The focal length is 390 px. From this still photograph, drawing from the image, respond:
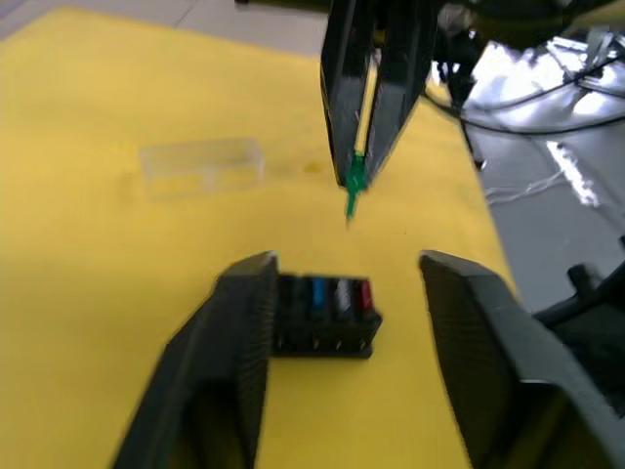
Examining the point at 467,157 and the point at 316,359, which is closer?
the point at 316,359

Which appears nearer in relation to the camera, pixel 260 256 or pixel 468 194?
pixel 260 256

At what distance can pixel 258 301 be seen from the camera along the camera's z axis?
0.072 meters

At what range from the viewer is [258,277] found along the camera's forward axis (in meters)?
0.077

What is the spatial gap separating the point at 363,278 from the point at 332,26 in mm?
146

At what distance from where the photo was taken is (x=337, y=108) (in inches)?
4.16

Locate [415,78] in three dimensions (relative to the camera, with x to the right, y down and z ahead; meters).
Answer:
(0.030, -0.044, 0.110)

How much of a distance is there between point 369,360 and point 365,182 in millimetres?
159

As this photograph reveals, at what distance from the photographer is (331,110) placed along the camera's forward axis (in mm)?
106

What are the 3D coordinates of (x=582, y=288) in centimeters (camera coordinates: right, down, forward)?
(42.5, 9.1, 59.4)

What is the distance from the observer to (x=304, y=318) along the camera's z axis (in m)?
0.211

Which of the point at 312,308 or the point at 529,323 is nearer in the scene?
the point at 529,323

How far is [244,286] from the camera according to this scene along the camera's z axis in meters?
0.073

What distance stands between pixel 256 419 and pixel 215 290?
0.024 m

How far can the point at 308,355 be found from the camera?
0.219 metres

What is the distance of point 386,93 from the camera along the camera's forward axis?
10.7cm

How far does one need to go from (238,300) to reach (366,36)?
88mm

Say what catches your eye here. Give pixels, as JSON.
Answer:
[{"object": "clear cover", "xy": [201, 168]}]
